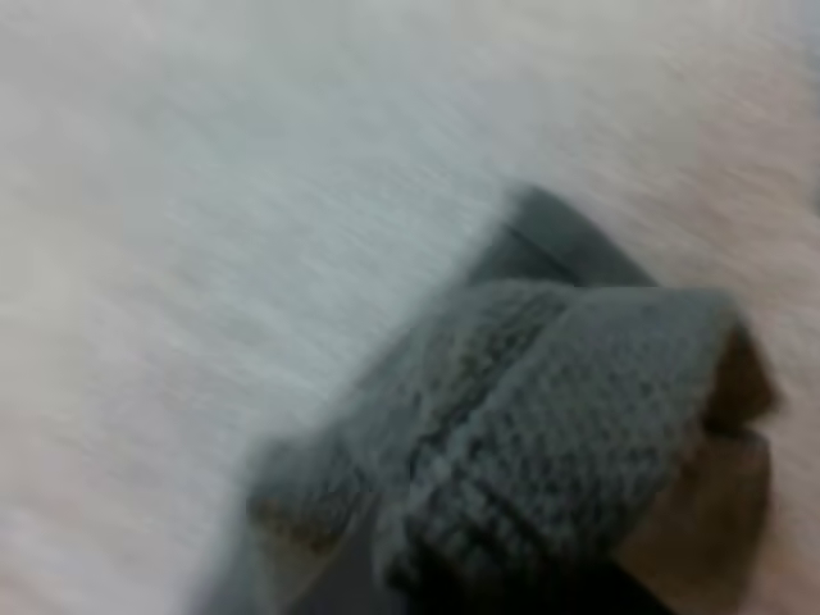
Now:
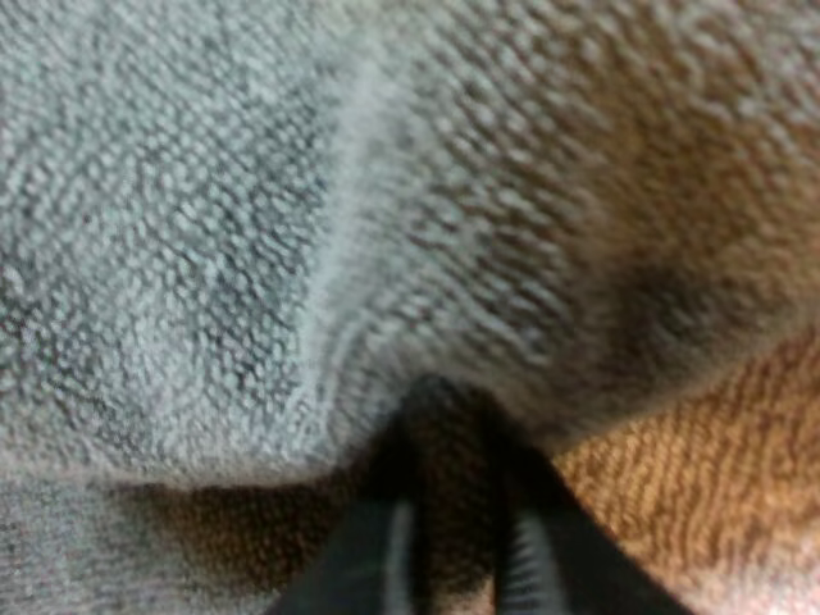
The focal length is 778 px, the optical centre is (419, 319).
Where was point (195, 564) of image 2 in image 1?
out of view
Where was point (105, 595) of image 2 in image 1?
out of view
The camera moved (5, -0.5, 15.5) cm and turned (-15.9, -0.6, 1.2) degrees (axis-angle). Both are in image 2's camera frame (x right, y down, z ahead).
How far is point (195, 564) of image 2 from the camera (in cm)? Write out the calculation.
Match in image 1: out of view, so can't triangulate
Depth ~ 13.5 cm
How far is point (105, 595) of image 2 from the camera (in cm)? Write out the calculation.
Match in image 1: out of view, so can't triangulate
Depth ~ 14.0 cm
